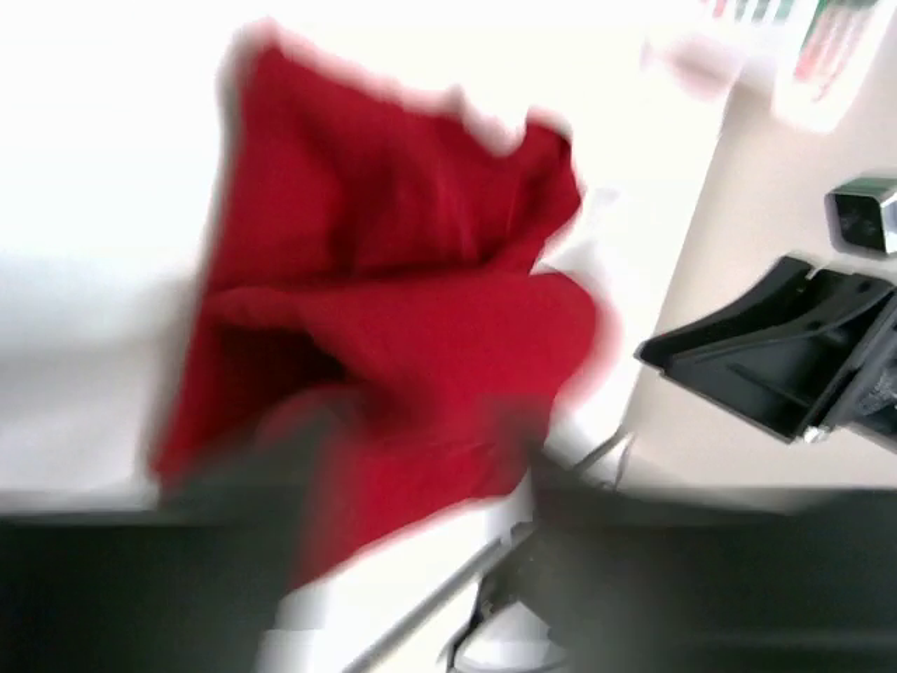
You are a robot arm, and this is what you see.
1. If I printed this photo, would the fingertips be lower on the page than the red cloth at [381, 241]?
Yes.
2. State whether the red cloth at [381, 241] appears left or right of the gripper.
left
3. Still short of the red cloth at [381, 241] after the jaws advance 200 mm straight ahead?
No.
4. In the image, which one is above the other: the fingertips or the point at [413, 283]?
The point at [413, 283].
